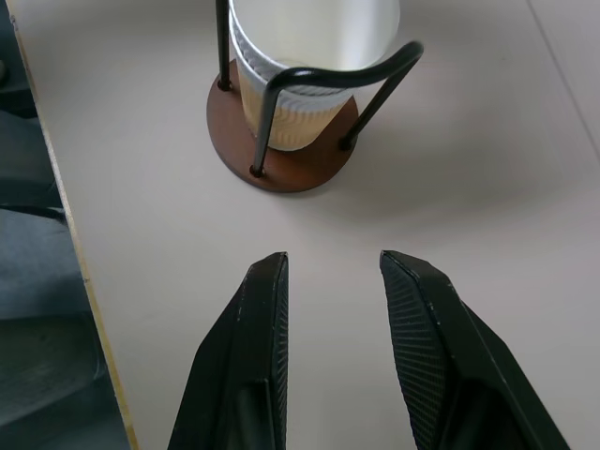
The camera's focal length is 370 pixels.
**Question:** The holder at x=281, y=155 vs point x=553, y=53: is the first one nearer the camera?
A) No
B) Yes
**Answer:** B

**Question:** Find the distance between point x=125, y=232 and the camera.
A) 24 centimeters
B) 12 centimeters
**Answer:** A

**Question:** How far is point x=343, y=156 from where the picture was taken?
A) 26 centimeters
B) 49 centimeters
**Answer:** A

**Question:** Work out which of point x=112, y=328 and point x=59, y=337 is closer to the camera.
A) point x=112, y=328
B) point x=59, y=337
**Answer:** A

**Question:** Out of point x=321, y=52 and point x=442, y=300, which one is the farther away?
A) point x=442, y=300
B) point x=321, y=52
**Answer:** B

